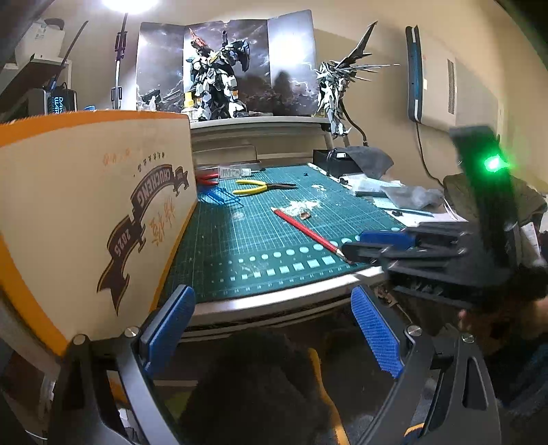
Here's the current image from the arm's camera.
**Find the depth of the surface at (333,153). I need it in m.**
Roughly 0.474 m.

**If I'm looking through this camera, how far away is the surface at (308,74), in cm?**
Roughly 50.4 cm.

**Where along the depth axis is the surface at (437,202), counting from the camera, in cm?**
Roughly 31.0 cm.

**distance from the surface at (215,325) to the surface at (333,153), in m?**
Roughly 0.453 m.

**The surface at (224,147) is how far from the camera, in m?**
Roughly 0.577 m.

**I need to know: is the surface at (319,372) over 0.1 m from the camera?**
Yes.

